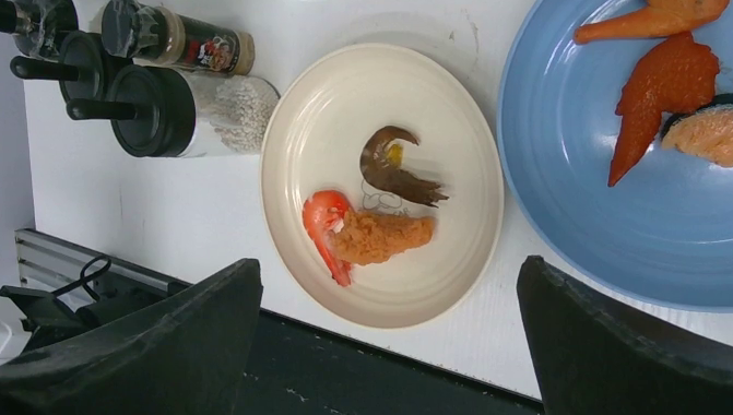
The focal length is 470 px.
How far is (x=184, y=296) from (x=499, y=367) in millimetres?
265

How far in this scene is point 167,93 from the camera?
312 mm

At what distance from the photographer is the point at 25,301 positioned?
46.2 cm

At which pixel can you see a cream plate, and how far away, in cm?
[382, 85], 33.1 cm

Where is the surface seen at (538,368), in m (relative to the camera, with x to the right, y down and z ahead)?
(0.047, 0.044, 0.127)

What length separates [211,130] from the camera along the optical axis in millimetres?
345

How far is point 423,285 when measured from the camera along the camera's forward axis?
33.5 centimetres

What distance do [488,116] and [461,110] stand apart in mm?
19

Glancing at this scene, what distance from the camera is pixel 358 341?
0.392m

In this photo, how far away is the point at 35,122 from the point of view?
626 millimetres

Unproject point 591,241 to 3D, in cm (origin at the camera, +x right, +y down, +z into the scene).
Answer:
(12.9, 2.0, 26.3)

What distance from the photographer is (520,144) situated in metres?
0.273

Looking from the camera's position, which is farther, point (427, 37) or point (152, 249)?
point (152, 249)

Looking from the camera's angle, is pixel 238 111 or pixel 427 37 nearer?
pixel 427 37

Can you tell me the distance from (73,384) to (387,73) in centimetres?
29.0

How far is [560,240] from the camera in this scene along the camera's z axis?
263mm

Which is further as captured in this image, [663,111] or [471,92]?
[471,92]

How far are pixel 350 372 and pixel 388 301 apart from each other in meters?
0.087

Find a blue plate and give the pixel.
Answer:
[584, 194]
